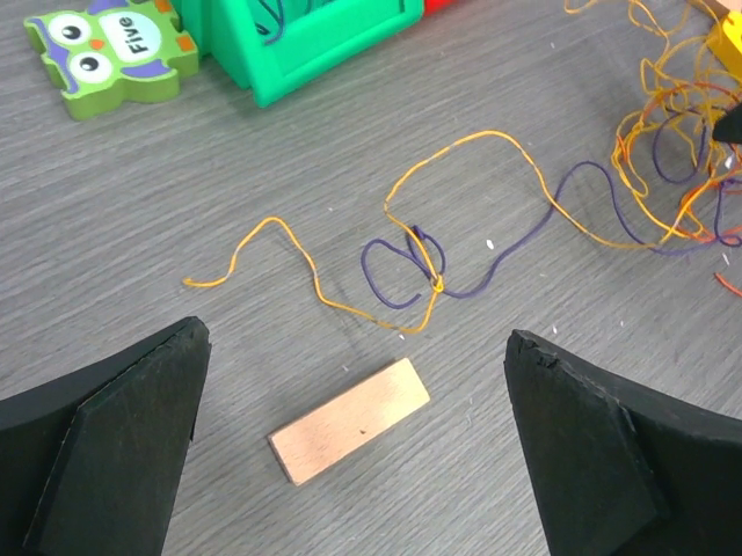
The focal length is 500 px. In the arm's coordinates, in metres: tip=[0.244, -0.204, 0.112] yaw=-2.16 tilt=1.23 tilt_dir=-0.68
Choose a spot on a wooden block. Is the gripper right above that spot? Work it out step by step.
Wooden block: pixel (317, 440)
Going straight down, the gripper lands at: (302, 385)
Gap right in the image ≈ 0.006 m
Gap up in the image ≈ -0.025 m
Image right, in the arm's axes = (cos(yaw), sin(yaw)) = (cos(-2.16), sin(-2.16)) = (-0.556, -0.831)
Image up, in the arm's axes = (-sin(yaw), cos(yaw)) = (0.831, -0.556)
Move = gap right × image right + gap up × image up = 0.006 × (-0.556, -0.831) + (-0.025) × (0.831, -0.556) = (-0.024, 0.009) m
Goal = tip + move = (0.244, -0.204) + (-0.024, 0.009) = (0.220, -0.195) m
Distance to move = √((-0.024)² + 0.009²) = 0.026 m
Lined up (within 0.02 m)? 0.026 ≥ 0.02, so no
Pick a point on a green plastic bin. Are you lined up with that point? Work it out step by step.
Green plastic bin: pixel (334, 28)
Going straight down, the gripper lands at: (302, 385)
Gap right in the image ≈ 0.000 m
Gap up in the image ≈ 0.176 m
Image right, in the arm's axes = (cos(yaw), sin(yaw)) = (cos(-2.16), sin(-2.16)) = (-0.556, -0.831)
Image up, in the arm's axes = (-sin(yaw), cos(yaw)) = (0.831, -0.556)
Move = gap right × image right + gap up × image up = 0.000 × (-0.556, -0.831) + 0.176 × (0.831, -0.556) = (0.146, -0.098) m
Goal = tip + move = (0.244, -0.204) + (0.146, -0.098) = (0.390, -0.302) m
Distance to move = √(0.146² + (-0.098)²) = 0.176 m
Lined up (within 0.02 m)? 0.176 ≥ 0.02, so no
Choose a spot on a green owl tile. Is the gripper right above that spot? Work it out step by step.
Green owl tile: pixel (118, 52)
Going straight down, the gripper lands at: (302, 385)
Gap right in the image ≈ -0.102 m
Gap up in the image ≈ 0.154 m
Image right, in the arm's axes = (cos(yaw), sin(yaw)) = (cos(-2.16), sin(-2.16)) = (-0.556, -0.831)
Image up, in the arm's axes = (-sin(yaw), cos(yaw)) = (0.831, -0.556)
Move = gap right × image right + gap up × image up = -0.102 × (-0.556, -0.831) + 0.154 × (0.831, -0.556) = (0.185, -0.001) m
Goal = tip + move = (0.244, -0.204) + (0.185, -0.001) = (0.429, -0.205) m
Distance to move = √(0.185² + (-0.001)²) = 0.185 m
Lined up (within 0.02 m)? 0.185 ≥ 0.02, so no
